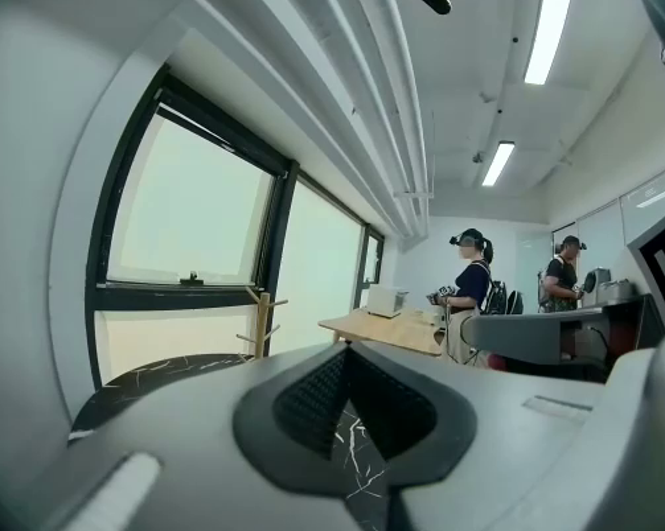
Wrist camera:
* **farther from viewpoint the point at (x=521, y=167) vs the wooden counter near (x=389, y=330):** the point at (x=521, y=167)
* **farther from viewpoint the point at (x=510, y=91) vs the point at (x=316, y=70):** the point at (x=510, y=91)
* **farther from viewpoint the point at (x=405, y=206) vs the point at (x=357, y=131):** the point at (x=405, y=206)
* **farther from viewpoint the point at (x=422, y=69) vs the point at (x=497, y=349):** the point at (x=422, y=69)
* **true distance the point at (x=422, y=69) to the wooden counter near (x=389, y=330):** 8.7 ft
